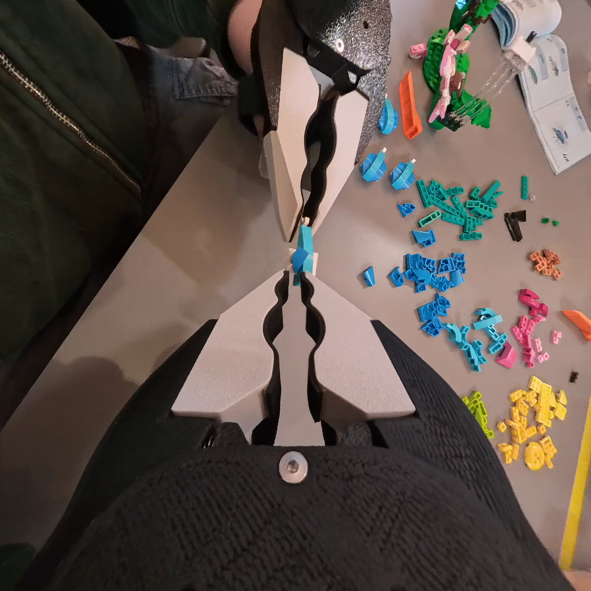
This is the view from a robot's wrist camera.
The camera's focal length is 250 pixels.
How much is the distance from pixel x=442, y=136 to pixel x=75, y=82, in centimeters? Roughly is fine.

about 36 centimeters

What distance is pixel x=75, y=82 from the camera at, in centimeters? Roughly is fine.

about 17 centimeters

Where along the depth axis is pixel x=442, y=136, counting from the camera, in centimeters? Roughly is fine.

about 30 centimeters

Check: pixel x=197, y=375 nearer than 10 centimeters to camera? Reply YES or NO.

YES

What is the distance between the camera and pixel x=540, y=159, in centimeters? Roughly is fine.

about 36 centimeters

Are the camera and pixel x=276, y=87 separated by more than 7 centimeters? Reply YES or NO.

YES

